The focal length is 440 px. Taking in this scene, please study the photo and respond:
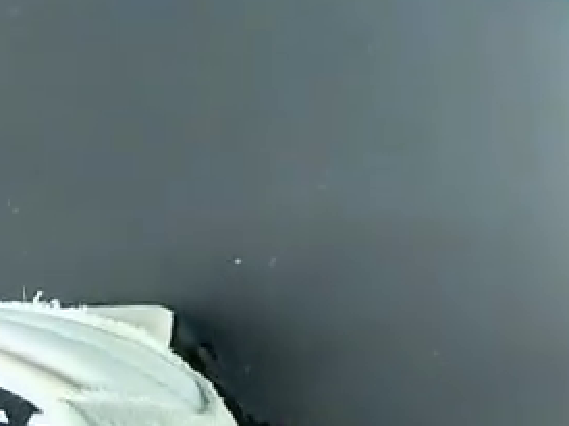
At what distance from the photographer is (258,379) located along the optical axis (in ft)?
0.50

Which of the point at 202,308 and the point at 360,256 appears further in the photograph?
the point at 360,256

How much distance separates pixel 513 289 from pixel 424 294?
0.196 ft

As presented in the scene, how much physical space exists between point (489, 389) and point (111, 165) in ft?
0.64

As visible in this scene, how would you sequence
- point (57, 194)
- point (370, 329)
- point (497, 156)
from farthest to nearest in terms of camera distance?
point (497, 156) → point (370, 329) → point (57, 194)

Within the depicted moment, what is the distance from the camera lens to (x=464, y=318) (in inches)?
7.37

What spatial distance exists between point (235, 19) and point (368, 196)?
9.7cm

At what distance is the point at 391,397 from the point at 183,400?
0.390 ft

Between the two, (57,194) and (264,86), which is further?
(264,86)

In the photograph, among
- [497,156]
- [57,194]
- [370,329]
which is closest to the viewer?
[57,194]

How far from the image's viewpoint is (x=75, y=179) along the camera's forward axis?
149 millimetres

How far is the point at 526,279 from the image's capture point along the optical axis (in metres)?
0.20

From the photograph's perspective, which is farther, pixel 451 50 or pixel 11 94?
pixel 451 50

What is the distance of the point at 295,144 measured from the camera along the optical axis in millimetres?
178

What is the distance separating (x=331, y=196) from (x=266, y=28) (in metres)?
0.08

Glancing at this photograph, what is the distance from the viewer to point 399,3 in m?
0.22

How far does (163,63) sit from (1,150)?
73 millimetres

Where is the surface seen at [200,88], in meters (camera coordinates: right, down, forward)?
(-0.033, -0.051, 0.171)

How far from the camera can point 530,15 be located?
0.26 m

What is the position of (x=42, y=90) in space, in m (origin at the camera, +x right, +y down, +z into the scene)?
(-0.094, -0.052, 0.151)

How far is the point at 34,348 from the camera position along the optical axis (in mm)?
68

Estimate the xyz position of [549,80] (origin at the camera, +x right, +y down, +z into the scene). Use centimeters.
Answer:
(17.9, -9.6, 25.0)

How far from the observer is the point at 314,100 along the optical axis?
0.18 m
